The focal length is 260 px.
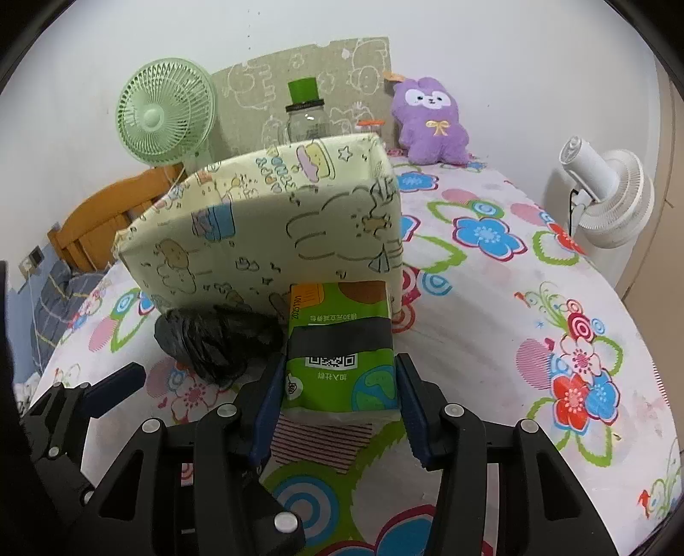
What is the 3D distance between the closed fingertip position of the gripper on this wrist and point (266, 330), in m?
0.05

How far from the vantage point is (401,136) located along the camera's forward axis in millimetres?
424

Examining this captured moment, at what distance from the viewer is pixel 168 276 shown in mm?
150

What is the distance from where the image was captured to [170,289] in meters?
0.16

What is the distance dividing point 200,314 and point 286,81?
1.841ft

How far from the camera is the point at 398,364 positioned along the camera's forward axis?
0.11 metres

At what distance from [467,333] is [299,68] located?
0.60 meters

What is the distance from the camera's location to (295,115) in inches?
14.93

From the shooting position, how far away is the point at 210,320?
0.14 meters

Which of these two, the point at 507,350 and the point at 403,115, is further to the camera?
the point at 403,115

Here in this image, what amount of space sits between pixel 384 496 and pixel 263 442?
7.2 cm

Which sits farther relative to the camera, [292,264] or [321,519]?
[292,264]

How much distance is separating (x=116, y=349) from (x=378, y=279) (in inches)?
10.52

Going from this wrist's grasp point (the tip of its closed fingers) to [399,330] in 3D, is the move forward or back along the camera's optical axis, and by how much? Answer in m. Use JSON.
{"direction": "forward", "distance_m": 0.041}

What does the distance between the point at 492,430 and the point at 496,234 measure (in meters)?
0.23

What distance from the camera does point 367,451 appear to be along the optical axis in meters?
0.12

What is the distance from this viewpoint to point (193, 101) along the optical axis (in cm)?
29.5

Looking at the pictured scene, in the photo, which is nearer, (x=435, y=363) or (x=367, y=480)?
(x=367, y=480)

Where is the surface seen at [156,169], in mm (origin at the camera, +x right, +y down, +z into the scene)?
(-488, -330, 518)

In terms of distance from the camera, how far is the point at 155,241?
12.9 centimetres

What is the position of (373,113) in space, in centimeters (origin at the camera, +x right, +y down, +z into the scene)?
(7.5, -39.9, 48.1)

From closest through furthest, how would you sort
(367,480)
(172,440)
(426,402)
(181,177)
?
1. (172,440)
2. (426,402)
3. (367,480)
4. (181,177)

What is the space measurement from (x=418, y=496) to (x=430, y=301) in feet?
0.43

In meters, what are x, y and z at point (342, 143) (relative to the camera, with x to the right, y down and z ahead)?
(0.002, -0.142, 0.222)

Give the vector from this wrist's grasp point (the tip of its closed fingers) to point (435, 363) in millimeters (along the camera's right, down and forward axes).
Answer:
(56, 6, 18)

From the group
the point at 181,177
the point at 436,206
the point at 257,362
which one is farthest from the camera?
the point at 181,177

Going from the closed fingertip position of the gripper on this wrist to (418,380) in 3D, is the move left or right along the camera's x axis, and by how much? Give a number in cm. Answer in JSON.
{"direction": "right", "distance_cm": 2.9}
